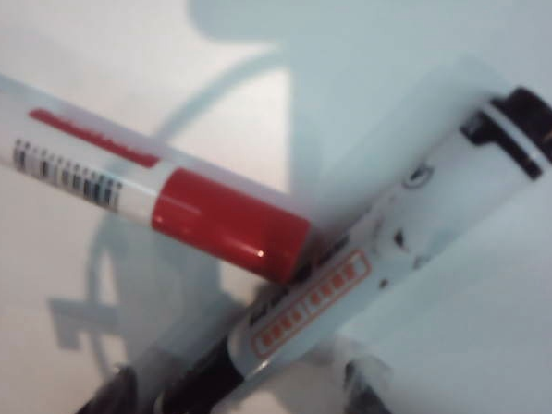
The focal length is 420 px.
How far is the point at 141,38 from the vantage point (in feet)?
0.283

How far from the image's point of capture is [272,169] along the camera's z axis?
0.300 feet

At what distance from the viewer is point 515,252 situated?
0.088 meters

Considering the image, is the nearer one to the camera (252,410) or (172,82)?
(172,82)

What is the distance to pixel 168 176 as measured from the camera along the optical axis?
0.286 ft

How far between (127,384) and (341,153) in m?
0.066

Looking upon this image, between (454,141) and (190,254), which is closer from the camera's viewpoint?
(454,141)

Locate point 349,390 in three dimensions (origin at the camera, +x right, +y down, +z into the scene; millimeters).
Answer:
(16, 40, 93)

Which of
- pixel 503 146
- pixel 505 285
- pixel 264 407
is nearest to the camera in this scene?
pixel 503 146

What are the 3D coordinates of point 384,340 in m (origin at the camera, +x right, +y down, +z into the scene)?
(0.026, 0.032, 0.102)

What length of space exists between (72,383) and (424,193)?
0.118 meters

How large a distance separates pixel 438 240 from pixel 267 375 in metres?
0.051

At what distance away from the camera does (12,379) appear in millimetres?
135

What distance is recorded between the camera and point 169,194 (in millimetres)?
86

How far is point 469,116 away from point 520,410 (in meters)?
0.074

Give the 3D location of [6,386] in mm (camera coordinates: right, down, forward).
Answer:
(-87, 58, 137)

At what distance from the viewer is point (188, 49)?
0.280ft

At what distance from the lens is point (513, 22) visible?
7.3 cm

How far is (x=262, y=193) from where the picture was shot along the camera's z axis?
9.4 cm

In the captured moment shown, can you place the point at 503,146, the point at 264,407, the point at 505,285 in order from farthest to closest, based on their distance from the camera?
the point at 264,407 > the point at 505,285 > the point at 503,146

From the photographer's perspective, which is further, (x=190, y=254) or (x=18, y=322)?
(x=18, y=322)

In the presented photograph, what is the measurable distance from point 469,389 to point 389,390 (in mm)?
19

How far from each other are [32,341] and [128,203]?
2.77 inches
